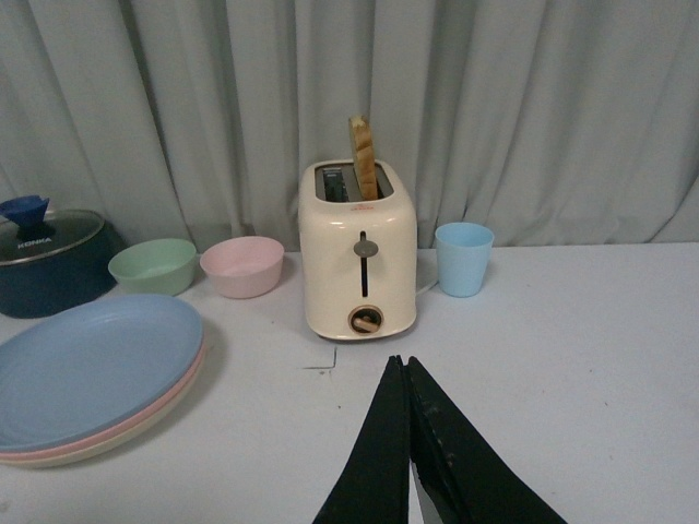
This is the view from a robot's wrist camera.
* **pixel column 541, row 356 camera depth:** 19.0 in
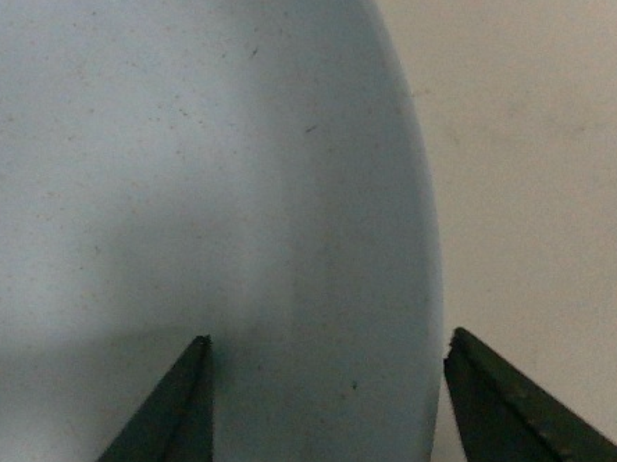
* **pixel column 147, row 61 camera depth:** 4.1 in
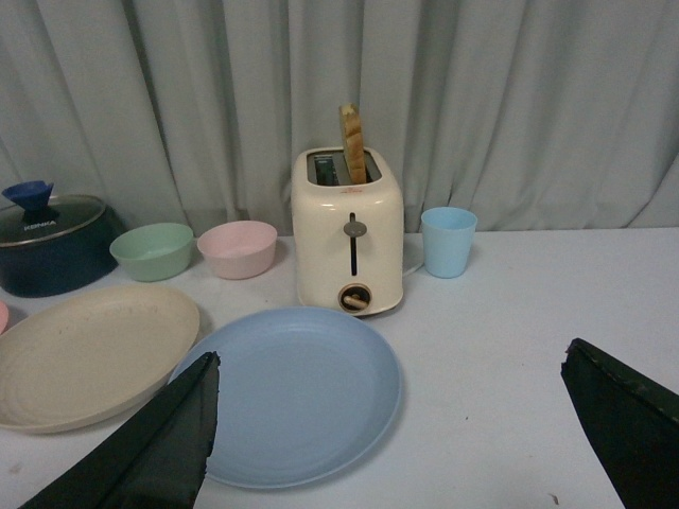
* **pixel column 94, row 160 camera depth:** 24.6 in
